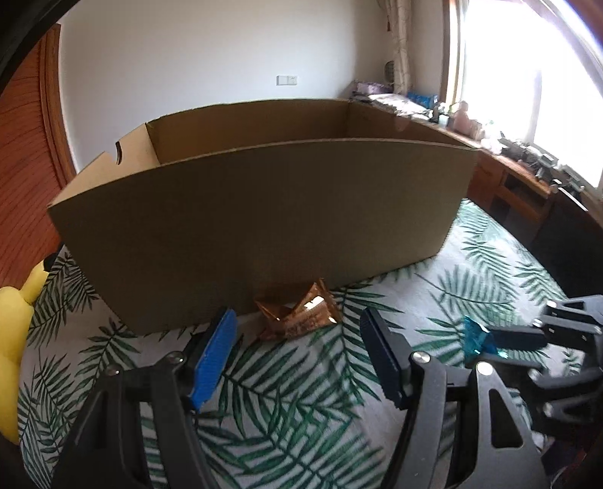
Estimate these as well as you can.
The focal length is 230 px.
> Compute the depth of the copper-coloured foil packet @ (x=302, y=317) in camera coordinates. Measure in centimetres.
14.9 cm or so.
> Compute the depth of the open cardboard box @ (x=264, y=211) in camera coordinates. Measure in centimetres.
11.3 cm or so.
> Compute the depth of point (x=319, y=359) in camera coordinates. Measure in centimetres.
14.3 cm or so.
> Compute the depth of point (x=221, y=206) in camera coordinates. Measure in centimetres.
10.2 cm or so.
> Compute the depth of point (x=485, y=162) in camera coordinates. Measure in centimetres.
88.6 cm or so.
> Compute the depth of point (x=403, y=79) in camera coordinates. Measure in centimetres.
143.6 cm or so.
